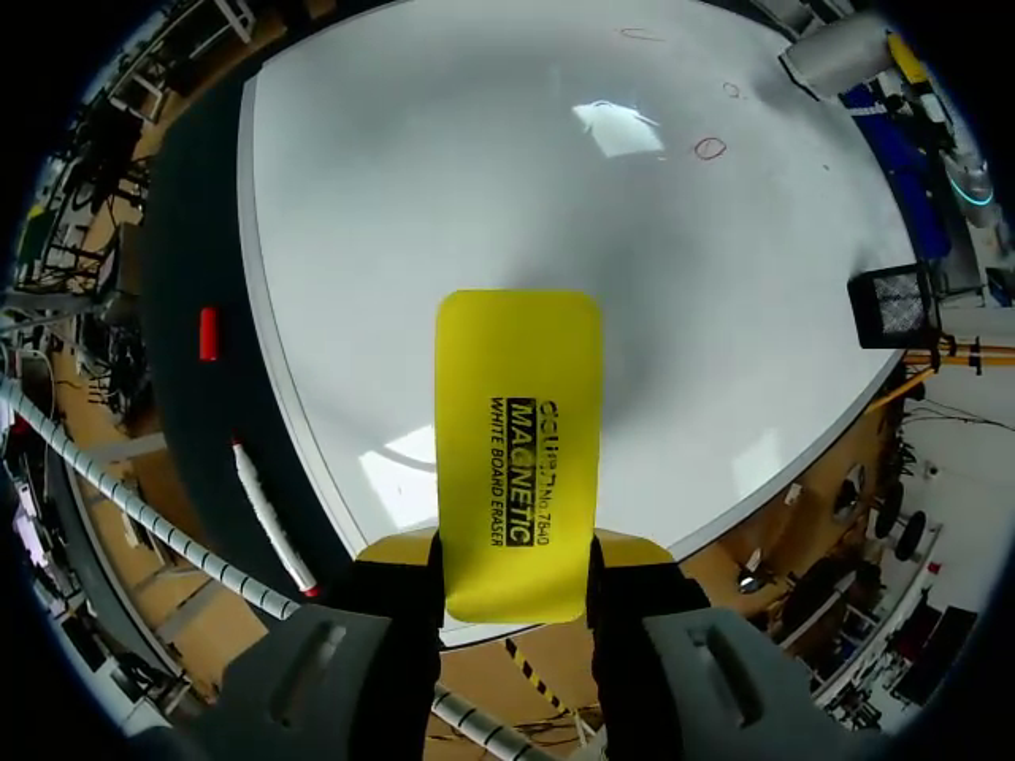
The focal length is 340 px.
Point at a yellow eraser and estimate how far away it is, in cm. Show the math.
Position in the image: (519, 352)
Endpoints: (438, 455), (596, 458)
Apparent span = sqrt((596 - 438)^2 + (458 - 455)^2) = 158 px
Actual span ≈ 4.5 cm
Distance from the camera = focal length * actual span / apparent span = 340 * 4.5 / 158 = 9.7 cm
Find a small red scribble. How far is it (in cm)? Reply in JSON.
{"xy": [709, 149], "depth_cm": 17.9}
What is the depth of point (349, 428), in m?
0.177
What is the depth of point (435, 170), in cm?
17.1
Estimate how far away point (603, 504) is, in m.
0.190
